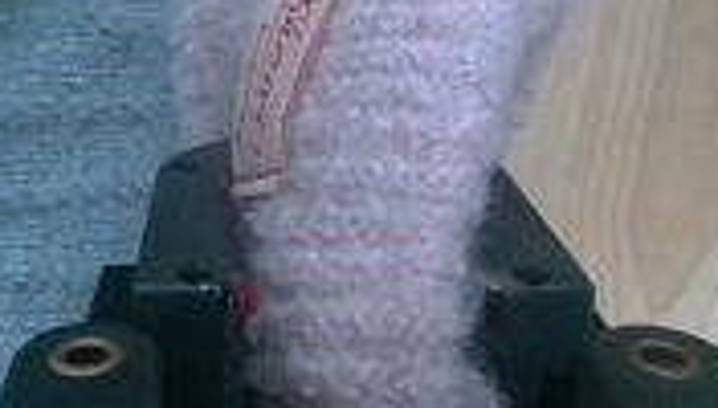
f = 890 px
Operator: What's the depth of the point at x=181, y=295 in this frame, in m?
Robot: about 0.073 meters
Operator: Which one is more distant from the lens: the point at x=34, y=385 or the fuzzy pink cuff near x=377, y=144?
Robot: the fuzzy pink cuff near x=377, y=144
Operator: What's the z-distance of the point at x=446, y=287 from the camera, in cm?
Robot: about 8.3 centimeters
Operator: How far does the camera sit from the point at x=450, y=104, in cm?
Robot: about 8.9 centimeters
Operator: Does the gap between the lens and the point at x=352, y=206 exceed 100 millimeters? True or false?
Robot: false
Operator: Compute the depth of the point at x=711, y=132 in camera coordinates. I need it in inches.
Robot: about 9.8 inches
